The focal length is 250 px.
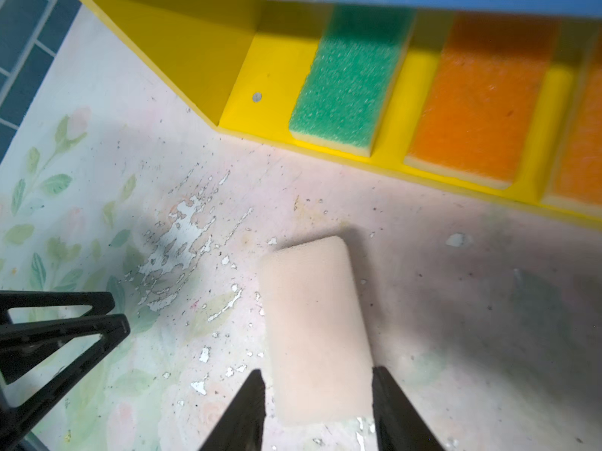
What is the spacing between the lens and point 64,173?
13.21 inches

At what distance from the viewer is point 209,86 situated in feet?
0.798

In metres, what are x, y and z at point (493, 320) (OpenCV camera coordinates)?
(0.133, 0.061, 0.166)

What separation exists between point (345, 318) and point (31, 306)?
0.219m

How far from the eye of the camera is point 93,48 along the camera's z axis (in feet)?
1.231

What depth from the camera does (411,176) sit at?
0.197 metres

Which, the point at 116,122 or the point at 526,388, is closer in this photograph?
the point at 526,388

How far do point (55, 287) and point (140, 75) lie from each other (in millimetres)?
252

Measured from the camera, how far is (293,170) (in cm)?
24.0

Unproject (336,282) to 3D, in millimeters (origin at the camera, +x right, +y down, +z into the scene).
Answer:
(27, 39, 183)

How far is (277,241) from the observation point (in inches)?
8.99

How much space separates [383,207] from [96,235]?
0.309 meters

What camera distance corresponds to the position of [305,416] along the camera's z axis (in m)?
0.168

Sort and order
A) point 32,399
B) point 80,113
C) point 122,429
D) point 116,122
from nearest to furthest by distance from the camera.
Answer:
point 32,399 < point 122,429 < point 116,122 < point 80,113

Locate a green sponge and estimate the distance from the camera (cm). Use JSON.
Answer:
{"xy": [347, 90], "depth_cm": 20.4}

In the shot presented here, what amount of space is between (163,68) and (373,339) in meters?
0.250

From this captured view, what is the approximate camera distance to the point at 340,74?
20.8cm

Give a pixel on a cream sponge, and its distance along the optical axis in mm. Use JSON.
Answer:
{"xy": [315, 320], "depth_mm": 180}

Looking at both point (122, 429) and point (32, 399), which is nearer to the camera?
point (32, 399)
